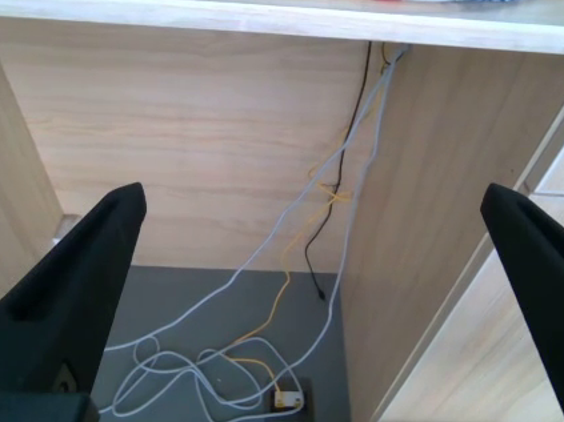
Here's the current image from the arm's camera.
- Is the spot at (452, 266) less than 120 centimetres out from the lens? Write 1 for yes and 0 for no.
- 1
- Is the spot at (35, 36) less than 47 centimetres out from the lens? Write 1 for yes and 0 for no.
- 0
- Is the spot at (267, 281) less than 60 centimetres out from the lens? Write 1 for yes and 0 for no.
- 0
